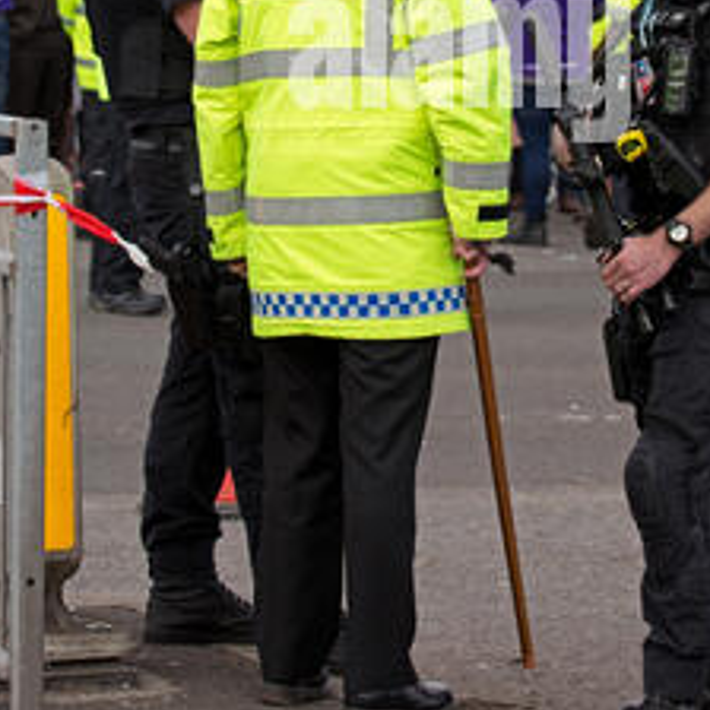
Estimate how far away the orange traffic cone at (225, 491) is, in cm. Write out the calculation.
Endpoints: (226, 469), (232, 519)
True span: about 15.0 cm
Apparent span = sqrt((232 - 226)^2 + (519 - 469)^2) = 50 px
Focal length: about 2590 px
Distance = focal length * true span / apparent span = 2590 * 15.0 / 50 = 777.0 cm
